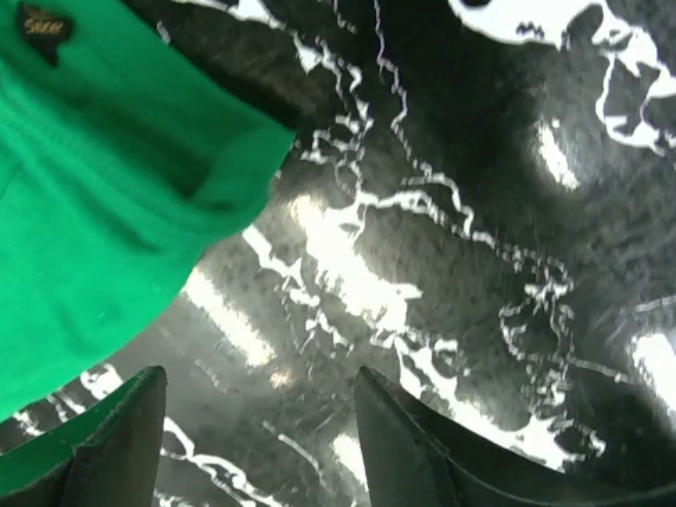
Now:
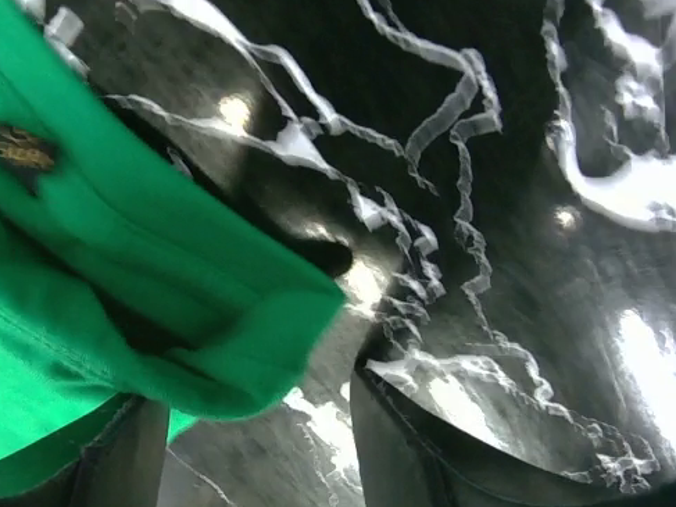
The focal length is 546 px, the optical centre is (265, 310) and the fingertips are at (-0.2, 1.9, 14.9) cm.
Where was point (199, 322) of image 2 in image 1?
[182, 174]
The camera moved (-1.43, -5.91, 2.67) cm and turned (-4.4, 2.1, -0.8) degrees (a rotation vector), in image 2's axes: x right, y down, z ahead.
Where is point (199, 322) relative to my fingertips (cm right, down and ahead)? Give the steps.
Same point in image 1: (182, 174)
Lens distortion: small
Without the rotation = (182, 174) rotated by (4.4, -2.1, 0.8) degrees = (162, 126)
Shift in y = 126 - 322 = -196 px
Pixels from centre = 126 - 310 = -184 px
Depth = (focal length · move down - pixels from centre · move ahead) / shift = (546 · (-5.91) - (-184) · 2.67) / (-196) = (-3226.86 - (-491.28)) / (-196) = -2735.58 / (-196) = 14.0 cm
Right of the camera = (x - centre x) · depth / focal length = (199 - 265) · 14.0 / 546 = -1.7 cm
Down from the camera = (y - centre y) · depth / focal length = (322 - 310) · 14.0 / 546 = 0.3 cm
Offset = (right, down, depth) - fingertips = (-1.7, 0.3, 14.0) - (-0.2, 1.9, 14.9) = (-1.5, -1.6, -0.9) cm
Is that point where the fingertips would close? maybe
